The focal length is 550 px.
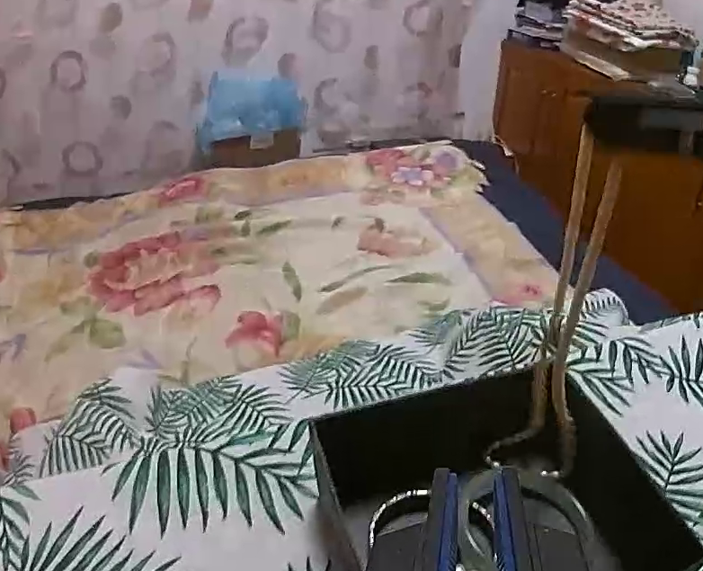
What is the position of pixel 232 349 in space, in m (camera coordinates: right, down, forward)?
(-0.178, 0.090, 0.805)

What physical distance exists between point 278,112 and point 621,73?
114.2 centimetres

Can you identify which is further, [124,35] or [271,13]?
[271,13]

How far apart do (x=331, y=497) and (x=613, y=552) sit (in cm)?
14.0

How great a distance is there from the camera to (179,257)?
1.041 metres

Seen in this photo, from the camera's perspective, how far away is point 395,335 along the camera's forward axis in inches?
31.89

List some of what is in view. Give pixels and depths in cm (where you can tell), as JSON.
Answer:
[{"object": "pearl necklace", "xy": [586, 259]}, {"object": "open black box", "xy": [379, 448], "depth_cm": 24.9}]

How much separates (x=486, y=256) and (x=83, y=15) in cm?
156.7

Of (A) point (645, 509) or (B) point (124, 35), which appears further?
(B) point (124, 35)

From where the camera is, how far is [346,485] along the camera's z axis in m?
0.249

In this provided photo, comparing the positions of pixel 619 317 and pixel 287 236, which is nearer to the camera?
pixel 619 317

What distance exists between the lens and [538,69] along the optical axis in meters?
1.865

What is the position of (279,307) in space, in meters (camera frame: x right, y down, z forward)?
(-0.118, 0.035, 0.897)

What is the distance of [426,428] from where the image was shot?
9.93 inches

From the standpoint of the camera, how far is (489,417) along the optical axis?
26.1 centimetres

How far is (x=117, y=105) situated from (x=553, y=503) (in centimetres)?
193.3

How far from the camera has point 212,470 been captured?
0.919ft

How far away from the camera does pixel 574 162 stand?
1759mm
